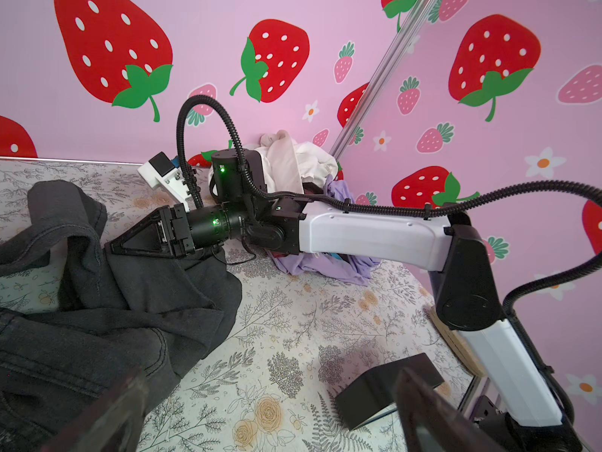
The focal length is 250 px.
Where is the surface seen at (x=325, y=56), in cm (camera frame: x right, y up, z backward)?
(5.8, 40.4, -67.3)

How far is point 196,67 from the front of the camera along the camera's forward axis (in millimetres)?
495

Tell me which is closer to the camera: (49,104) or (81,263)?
(81,263)

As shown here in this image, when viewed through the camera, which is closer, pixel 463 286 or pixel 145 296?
pixel 463 286

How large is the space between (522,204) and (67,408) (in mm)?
858

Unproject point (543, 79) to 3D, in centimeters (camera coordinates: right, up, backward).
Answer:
(51.3, 29.1, -61.6)

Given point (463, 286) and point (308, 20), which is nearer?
point (463, 286)

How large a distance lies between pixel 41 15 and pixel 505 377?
74.8cm

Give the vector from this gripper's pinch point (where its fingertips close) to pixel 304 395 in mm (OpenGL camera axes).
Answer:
(15, -182, -278)

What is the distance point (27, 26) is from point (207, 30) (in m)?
0.264

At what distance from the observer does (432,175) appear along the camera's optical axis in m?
0.774

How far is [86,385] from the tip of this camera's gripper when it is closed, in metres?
0.178

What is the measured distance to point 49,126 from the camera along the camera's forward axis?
1.316 feet

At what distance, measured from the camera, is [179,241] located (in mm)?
293

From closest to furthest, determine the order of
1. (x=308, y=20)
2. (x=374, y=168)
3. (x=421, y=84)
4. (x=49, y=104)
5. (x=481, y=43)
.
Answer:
1. (x=49, y=104)
2. (x=308, y=20)
3. (x=481, y=43)
4. (x=421, y=84)
5. (x=374, y=168)

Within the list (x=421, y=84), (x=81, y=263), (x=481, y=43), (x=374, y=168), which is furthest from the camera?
(x=374, y=168)

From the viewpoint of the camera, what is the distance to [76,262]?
25.0 cm

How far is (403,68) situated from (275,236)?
0.729 metres

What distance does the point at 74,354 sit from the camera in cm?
16.9

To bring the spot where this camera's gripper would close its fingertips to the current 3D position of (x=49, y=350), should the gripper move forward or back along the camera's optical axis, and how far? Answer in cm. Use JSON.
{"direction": "forward", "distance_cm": 6.6}

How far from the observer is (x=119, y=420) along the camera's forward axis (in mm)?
70

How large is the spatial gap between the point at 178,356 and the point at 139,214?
0.280 metres

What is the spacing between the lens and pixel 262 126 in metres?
0.690

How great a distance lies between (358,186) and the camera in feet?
3.064

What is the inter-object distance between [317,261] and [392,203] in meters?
0.436

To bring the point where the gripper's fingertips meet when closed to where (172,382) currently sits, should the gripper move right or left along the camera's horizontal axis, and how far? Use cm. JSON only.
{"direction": "left", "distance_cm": 12.7}

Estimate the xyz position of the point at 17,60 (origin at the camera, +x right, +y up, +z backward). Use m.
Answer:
(-0.416, 0.228, -0.335)
